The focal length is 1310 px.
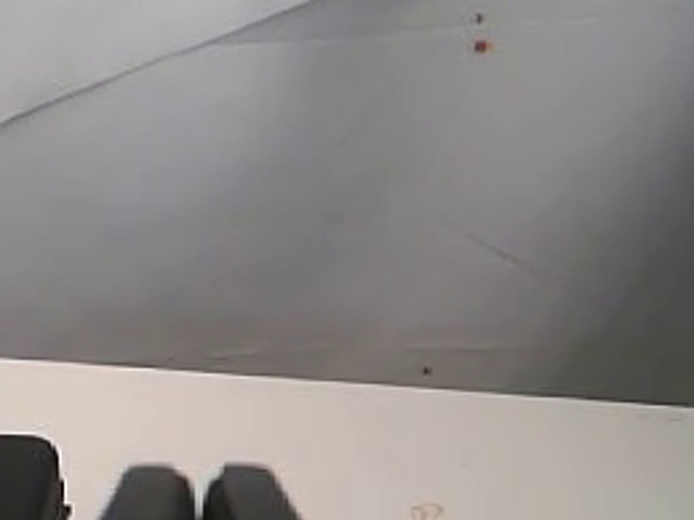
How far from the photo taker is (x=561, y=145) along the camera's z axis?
3.038ft

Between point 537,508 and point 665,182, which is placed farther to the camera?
point 665,182

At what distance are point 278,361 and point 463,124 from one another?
218mm

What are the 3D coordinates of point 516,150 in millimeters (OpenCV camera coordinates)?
(115, -75, 925)

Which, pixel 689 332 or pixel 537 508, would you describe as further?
pixel 689 332

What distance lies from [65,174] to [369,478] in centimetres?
39.9

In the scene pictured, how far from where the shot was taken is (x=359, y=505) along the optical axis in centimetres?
58.5

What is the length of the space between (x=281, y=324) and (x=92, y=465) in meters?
0.375

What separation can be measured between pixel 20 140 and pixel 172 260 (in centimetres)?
13.8

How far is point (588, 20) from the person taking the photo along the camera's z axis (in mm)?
898

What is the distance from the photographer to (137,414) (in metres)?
0.644

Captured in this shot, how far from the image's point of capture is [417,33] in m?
0.892

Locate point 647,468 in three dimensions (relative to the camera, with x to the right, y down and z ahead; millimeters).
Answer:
(140, 98, 648)

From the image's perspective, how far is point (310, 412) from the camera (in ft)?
2.175

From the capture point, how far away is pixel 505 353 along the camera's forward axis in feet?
3.206

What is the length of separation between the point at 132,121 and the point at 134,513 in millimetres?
815

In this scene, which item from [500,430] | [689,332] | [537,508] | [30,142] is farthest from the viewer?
[689,332]

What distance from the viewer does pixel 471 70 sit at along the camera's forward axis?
2.963ft

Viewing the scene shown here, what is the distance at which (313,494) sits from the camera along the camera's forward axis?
1.937ft

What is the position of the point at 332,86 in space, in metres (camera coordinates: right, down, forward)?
(-0.010, -0.118, 0.899)

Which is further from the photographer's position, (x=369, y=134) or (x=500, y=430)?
(x=369, y=134)

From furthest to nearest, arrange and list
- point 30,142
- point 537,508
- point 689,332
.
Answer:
1. point 689,332
2. point 30,142
3. point 537,508

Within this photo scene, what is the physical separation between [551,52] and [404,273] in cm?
18.2
